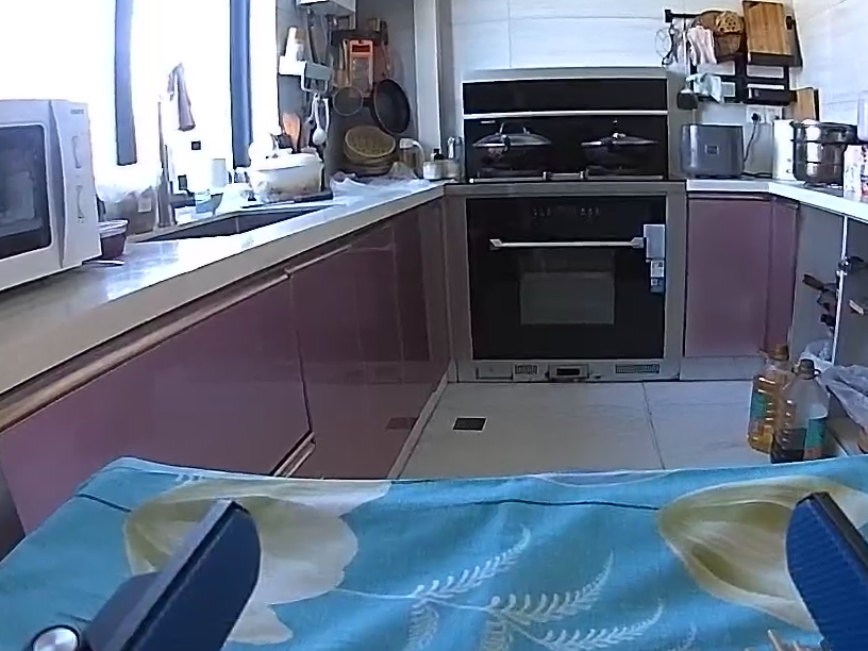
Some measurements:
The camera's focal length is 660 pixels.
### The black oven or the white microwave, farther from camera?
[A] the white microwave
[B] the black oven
B

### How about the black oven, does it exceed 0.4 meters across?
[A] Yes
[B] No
A

